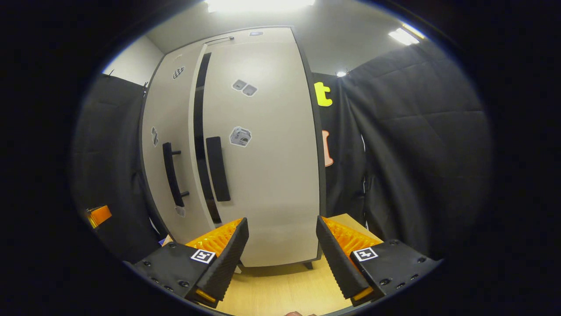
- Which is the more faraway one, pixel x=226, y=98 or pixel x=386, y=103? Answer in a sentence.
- Pixel x=386, y=103 is the more distant one.
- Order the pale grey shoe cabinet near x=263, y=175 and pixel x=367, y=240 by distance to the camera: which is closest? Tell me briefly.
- pixel x=367, y=240
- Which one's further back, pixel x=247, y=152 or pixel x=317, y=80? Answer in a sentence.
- Pixel x=317, y=80 is further away.
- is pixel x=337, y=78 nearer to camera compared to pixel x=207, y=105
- Nope
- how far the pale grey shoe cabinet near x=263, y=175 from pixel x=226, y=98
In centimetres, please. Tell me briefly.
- Approximately 20.6 cm.
